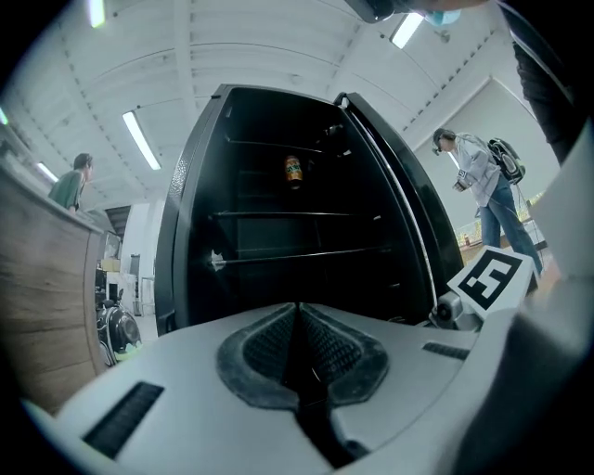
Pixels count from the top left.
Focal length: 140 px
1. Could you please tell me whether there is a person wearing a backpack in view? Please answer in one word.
Yes
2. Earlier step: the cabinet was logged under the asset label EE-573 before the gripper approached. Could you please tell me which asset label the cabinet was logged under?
The cabinet was logged under the asset label EE-573.
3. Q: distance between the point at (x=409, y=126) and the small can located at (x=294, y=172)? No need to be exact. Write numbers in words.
four hundred centimetres
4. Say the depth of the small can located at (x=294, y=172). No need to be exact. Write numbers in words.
forty-five centimetres
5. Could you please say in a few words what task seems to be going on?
Reaching for a can on a shelf
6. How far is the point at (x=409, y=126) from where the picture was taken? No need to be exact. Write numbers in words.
two hundred twenty-seven centimetres
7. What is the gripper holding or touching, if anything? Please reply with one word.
Nothing
